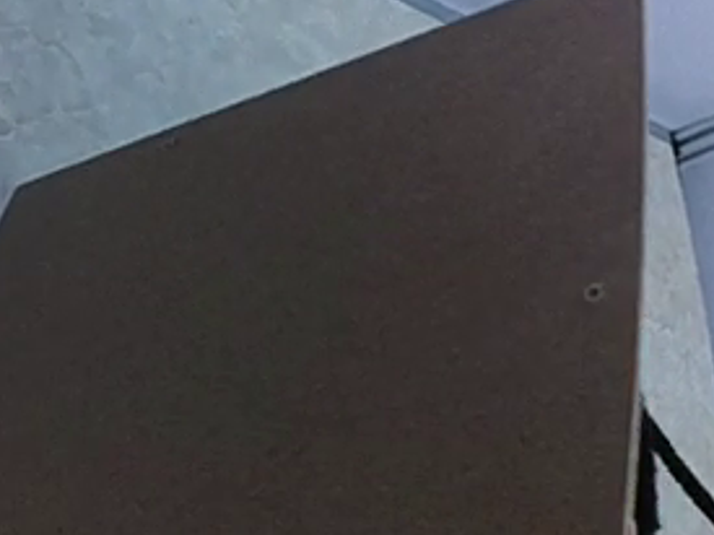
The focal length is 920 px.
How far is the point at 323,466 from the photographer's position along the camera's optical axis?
0.20 metres

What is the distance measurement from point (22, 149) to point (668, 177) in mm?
736

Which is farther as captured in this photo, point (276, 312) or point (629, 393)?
point (276, 312)

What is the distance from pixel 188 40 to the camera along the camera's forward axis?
0.52m

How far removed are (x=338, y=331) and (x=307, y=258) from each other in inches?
1.26

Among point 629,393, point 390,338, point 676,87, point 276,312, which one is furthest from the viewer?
point 676,87

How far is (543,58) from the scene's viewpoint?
241 mm

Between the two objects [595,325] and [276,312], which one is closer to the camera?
[595,325]

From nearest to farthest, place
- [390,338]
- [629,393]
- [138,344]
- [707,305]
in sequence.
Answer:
[629,393] → [390,338] → [138,344] → [707,305]

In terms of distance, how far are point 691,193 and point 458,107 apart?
2.896 ft

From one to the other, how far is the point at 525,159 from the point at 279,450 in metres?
0.09

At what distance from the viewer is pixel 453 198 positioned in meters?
0.23

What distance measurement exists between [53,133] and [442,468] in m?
0.32

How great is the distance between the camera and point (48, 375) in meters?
0.30

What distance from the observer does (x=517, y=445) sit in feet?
0.59

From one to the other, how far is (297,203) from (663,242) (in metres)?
0.71

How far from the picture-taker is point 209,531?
0.21 meters

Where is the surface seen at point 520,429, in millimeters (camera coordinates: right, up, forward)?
(33, -33, 180)

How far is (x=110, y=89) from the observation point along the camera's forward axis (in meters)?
0.47

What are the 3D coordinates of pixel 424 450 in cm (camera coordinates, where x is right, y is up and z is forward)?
(1.4, -3.9, 19.1)

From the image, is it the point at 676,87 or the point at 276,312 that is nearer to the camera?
the point at 276,312

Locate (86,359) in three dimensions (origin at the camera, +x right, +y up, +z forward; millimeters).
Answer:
(-87, -31, 288)

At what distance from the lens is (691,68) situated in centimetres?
88.9
